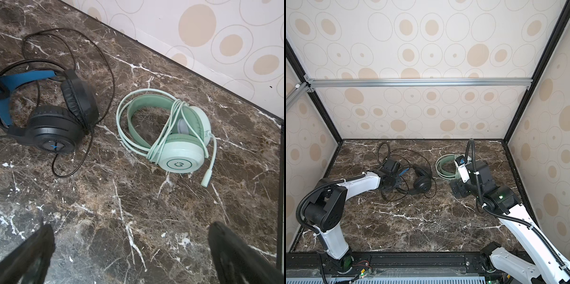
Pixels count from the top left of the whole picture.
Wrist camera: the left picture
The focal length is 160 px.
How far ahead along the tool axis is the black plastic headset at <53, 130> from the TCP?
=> 16.7 centimeters.
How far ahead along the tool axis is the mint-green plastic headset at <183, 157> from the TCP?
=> 19.7 centimeters.
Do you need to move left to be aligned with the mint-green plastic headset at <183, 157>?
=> No.
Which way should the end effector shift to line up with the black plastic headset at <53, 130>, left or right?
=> Left.
